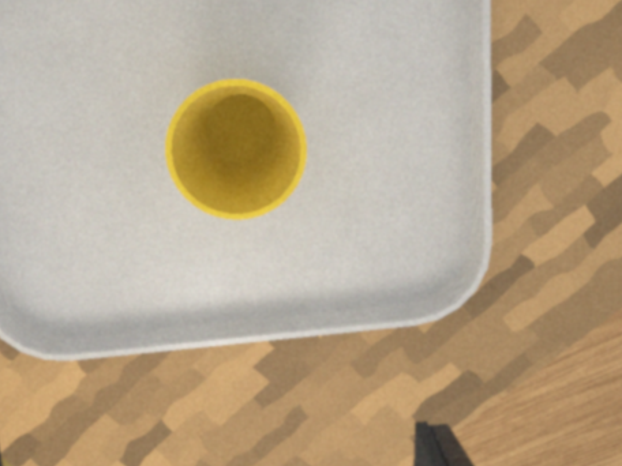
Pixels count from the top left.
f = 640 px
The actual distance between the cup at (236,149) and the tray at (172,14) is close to 8.2 cm.
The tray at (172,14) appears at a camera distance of 34.8 cm.
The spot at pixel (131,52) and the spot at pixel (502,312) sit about 27.7 cm from each other.
